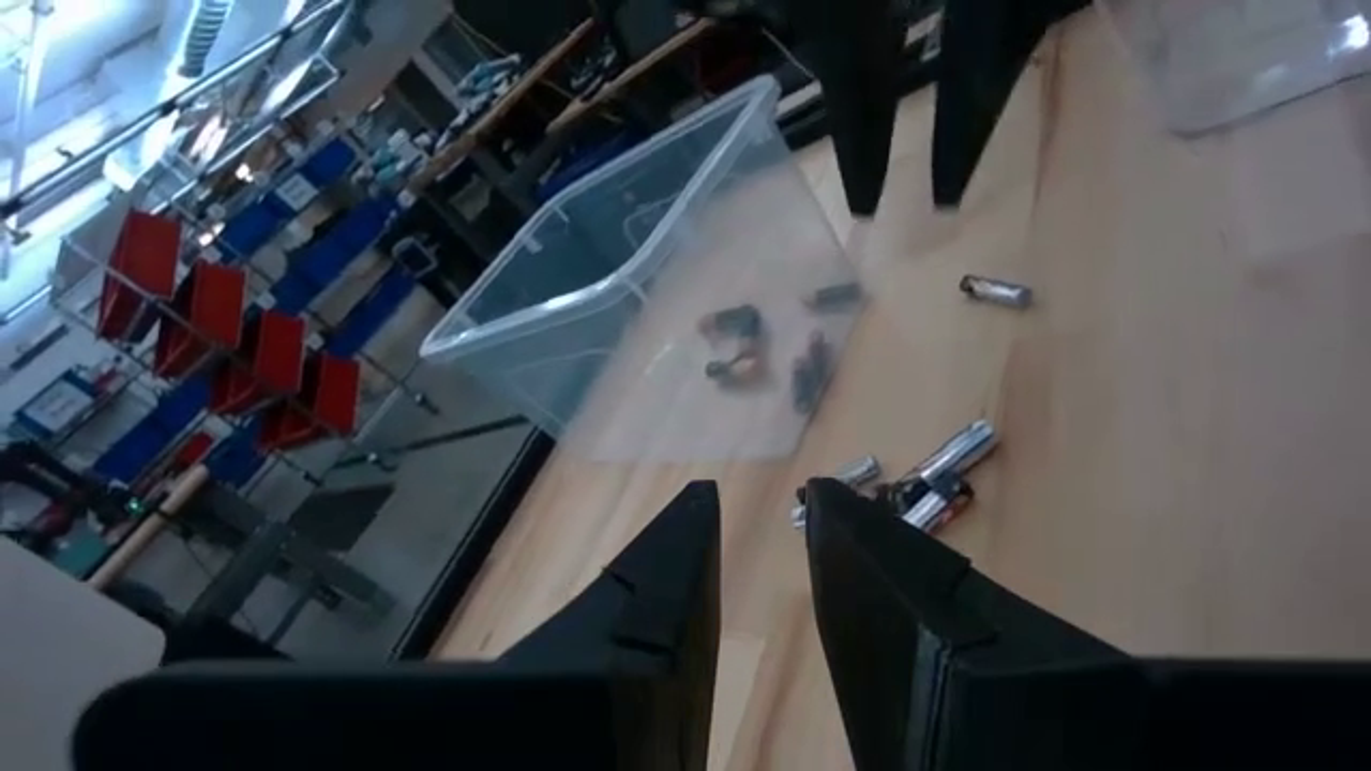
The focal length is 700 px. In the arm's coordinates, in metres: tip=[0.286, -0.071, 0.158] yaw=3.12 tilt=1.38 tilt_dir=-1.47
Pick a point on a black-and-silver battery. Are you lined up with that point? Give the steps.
Black-and-silver battery: at (988, 290)
Where the gripper would land if it went straight down: below the image
Error right in the image ~ 0.081 m
Error up in the image ~ 0.258 m
Image right, in the arm's axes = (cos(yaw), sin(yaw)) = (cos(3.12), sin(3.12)) = (-1.000, 0.022)
Image up, in the arm's axes = (-sin(yaw), cos(yaw)) = (-0.022, -1.000)
Move = error right * image right + error up * image up = 0.081 * (-1.000, 0.022) + 0.258 * (-0.022, -1.000) = (-0.087, -0.256) m
New position = tip + move = (0.286, -0.071) + (-0.087, -0.256) = (0.199, -0.327) m
Distance to move = sqrt((-0.087)**2 + (-0.256)**2) = 0.270 m
Lined up (within 0.02 m)? 0.270 >= 0.02, so no
